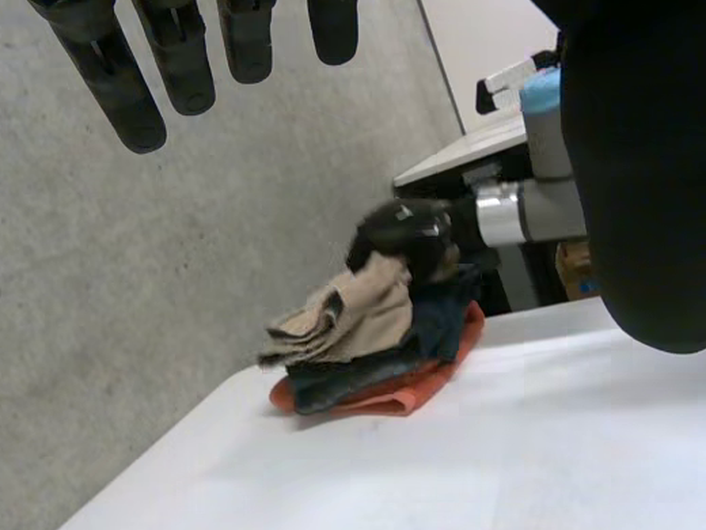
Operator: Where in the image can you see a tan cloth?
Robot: column 344, row 321
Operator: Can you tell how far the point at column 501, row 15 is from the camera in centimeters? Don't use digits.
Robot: Two hundred thirty-nine centimetres
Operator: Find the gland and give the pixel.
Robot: Can't see any gland
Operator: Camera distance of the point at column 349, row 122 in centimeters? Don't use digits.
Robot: One hundred sixty centimetres
